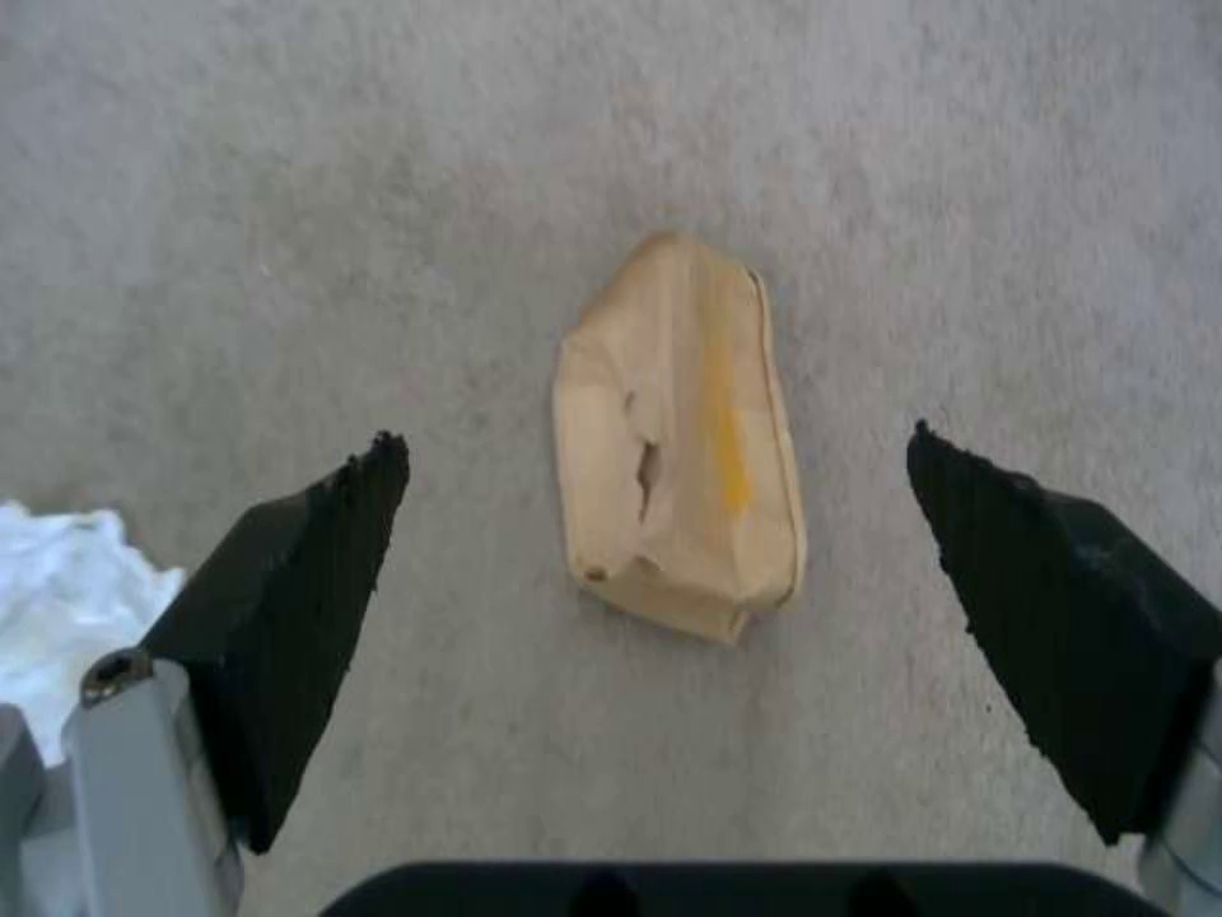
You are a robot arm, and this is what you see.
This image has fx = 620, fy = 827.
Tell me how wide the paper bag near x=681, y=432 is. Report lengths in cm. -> Around 12.6 cm
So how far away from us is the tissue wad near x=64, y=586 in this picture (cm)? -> Around 29.5 cm
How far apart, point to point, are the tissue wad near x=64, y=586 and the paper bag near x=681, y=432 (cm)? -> Around 30.3 cm
